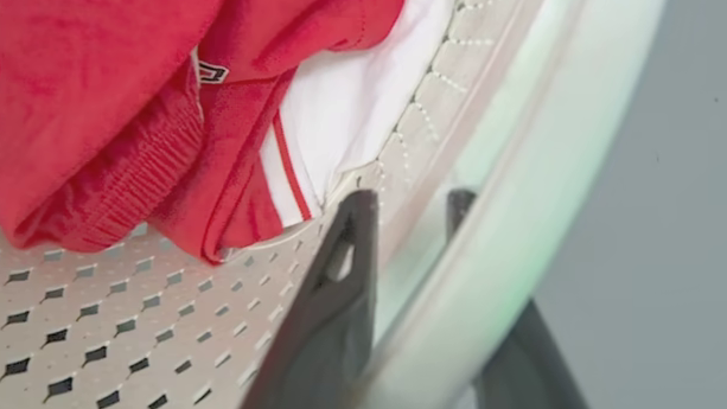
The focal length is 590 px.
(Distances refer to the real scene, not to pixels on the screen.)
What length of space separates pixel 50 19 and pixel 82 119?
38mm

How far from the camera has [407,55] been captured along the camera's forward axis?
23.0 centimetres

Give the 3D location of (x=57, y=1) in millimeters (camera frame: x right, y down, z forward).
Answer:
(-105, -70, 203)

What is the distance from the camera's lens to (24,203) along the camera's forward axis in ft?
0.652

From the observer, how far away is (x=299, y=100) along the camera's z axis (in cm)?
24.3

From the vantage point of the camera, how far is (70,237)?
219 millimetres

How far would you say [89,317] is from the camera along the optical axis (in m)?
0.202

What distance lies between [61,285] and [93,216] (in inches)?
1.01

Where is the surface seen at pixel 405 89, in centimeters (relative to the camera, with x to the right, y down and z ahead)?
(1.6, -4.6, 23.3)

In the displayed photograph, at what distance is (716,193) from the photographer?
356mm

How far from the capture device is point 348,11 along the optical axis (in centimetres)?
22.8

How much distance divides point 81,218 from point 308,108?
0.094m

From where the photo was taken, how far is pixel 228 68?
0.225 meters

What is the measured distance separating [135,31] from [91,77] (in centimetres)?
2.2

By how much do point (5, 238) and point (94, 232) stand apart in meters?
0.031

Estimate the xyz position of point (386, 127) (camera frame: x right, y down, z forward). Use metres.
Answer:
(0.009, -0.031, 0.234)

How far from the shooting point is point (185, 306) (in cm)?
21.7

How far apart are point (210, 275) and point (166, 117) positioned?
0.205 ft
